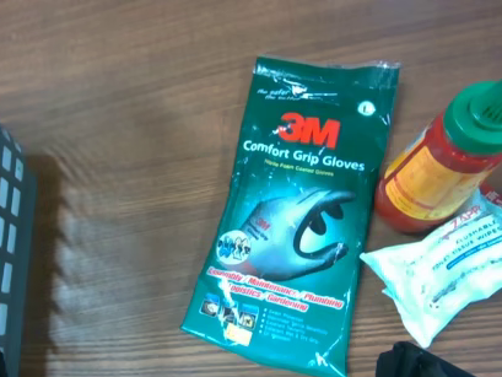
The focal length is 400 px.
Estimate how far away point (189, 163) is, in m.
0.411
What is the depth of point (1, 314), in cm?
34.4
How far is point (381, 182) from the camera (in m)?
0.335
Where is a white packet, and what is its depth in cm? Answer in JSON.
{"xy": [444, 272], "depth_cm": 30.4}
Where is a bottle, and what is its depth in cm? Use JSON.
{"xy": [433, 177], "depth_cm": 26.0}
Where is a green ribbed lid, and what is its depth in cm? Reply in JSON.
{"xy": [487, 118], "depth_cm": 21.2}
